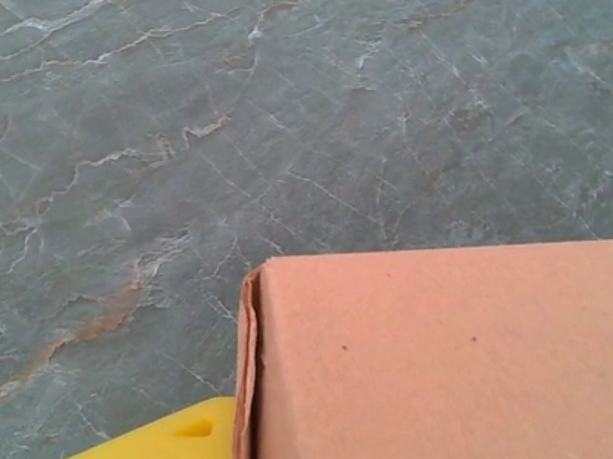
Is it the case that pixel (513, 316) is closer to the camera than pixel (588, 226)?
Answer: yes
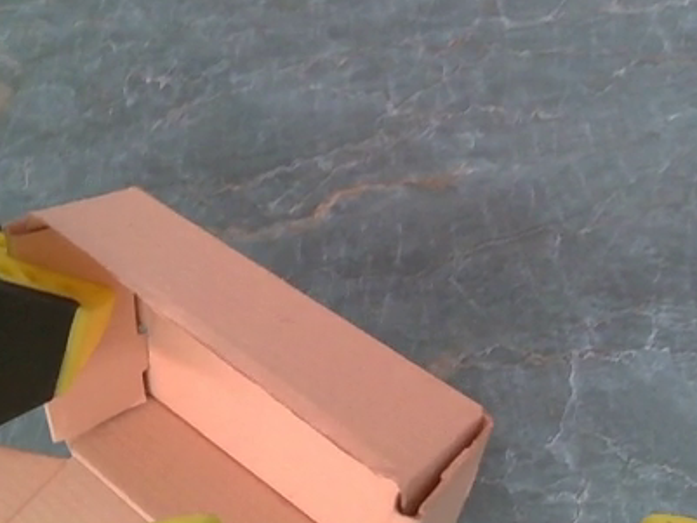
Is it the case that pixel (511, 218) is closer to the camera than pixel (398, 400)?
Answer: no
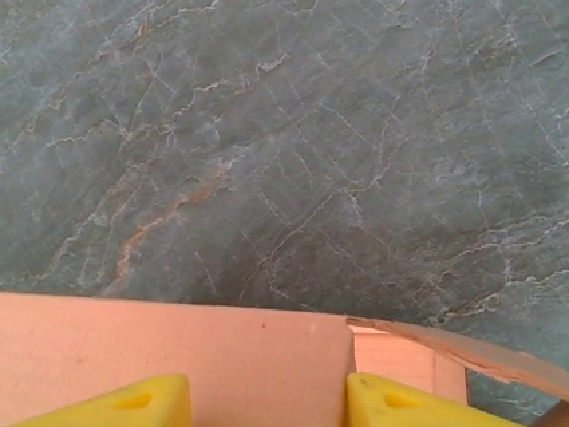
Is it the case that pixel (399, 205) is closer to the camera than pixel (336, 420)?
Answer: no
